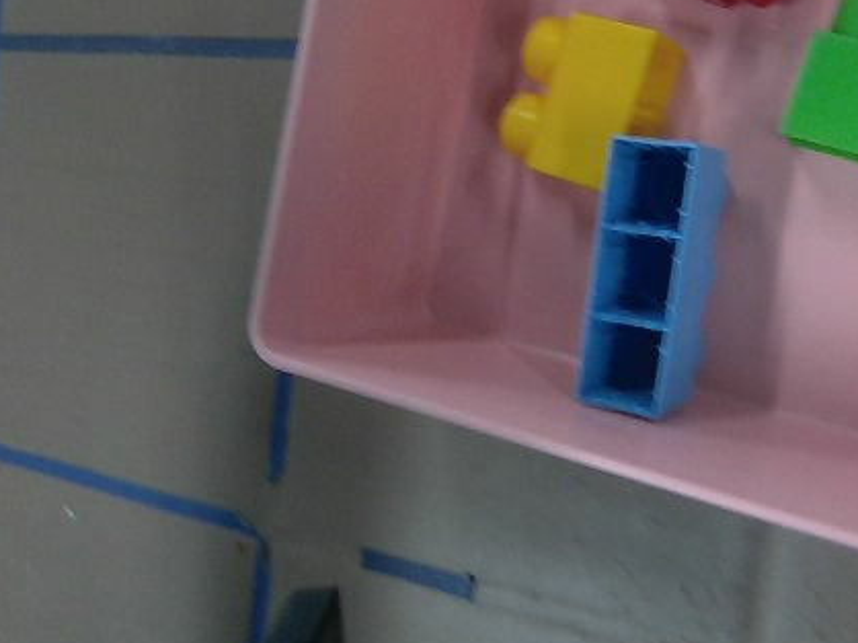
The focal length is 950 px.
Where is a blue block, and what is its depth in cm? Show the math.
Location: (664, 196)
Edge pixels: (631, 413), (671, 143)
Apparent size = √((671 - 631)² + (413 - 143)²) = 273 px
Physical size ≈ 9.7 cm
Depth = focal length × physical size / apparent size = 950 × 9.7 / 273 = 33.8 cm
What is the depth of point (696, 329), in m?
0.366
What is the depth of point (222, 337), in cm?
48.6
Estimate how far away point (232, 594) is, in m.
0.482
